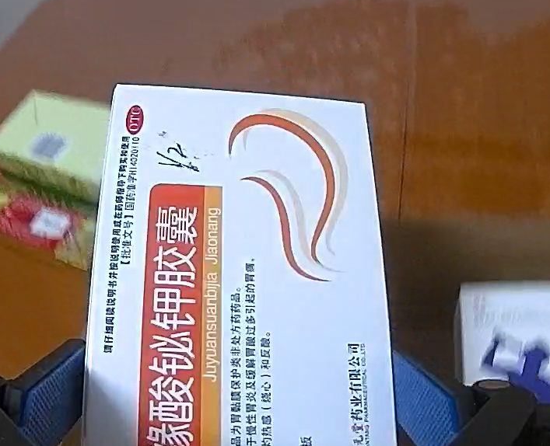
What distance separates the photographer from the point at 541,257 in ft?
0.812

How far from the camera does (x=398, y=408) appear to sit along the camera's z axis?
113 mm

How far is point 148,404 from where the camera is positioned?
0.361 ft

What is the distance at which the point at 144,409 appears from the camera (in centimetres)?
10.9

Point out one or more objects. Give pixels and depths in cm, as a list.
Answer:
- white box [239,276]: 12.4 cm

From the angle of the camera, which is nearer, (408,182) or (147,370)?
(147,370)

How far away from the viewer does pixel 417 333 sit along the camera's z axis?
0.312 meters

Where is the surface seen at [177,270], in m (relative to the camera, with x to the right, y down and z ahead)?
(-0.021, 0.010, 0.122)

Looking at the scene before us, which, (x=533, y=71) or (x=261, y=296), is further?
(x=533, y=71)

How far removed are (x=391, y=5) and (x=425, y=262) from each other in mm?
351

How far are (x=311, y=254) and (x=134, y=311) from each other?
4.1 cm

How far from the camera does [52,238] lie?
378 mm

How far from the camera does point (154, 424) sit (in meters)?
0.109

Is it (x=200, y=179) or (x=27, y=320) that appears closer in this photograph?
(x=200, y=179)

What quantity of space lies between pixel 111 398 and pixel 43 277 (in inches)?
12.39

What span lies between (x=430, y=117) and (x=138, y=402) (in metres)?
0.370

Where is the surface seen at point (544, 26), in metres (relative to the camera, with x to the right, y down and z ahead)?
(0.255, -0.182, 0.479)

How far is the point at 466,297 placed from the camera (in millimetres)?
247
